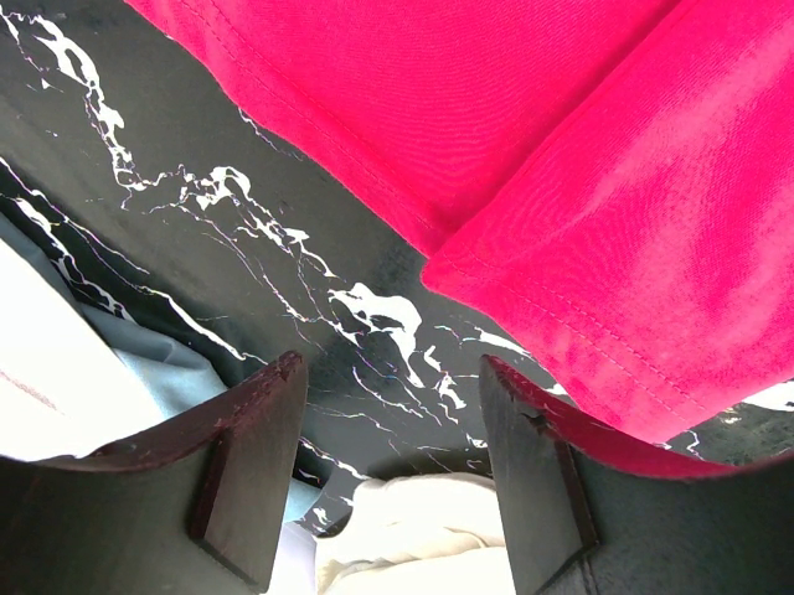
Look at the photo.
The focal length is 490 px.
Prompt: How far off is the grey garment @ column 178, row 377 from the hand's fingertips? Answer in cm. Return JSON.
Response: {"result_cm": 15.3}

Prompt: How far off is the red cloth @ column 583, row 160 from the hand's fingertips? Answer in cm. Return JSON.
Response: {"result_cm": 7.9}

